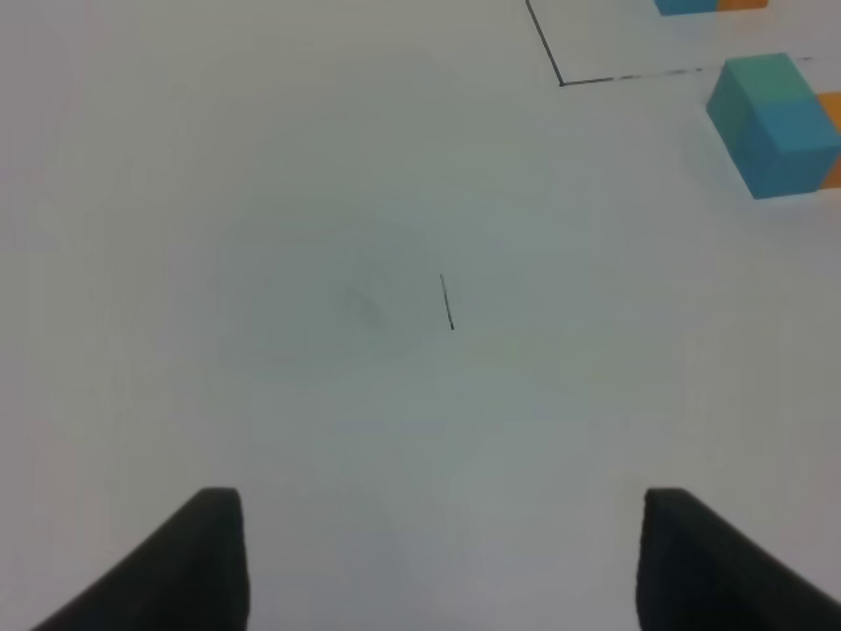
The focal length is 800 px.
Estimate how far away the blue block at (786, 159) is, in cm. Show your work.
Actual size ≈ 4.9 cm
Endpoints: (779, 101), (790, 193)
Apparent size = sqrt((790 - 779)^2 + (193 - 101)^2) = 93 px
Distance from the camera = focal length * actual size / apparent size = 800 * 4.9 / 93 = 42.2 cm
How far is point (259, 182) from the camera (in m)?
0.446
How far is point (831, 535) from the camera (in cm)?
34.1
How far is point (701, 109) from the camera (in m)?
0.483
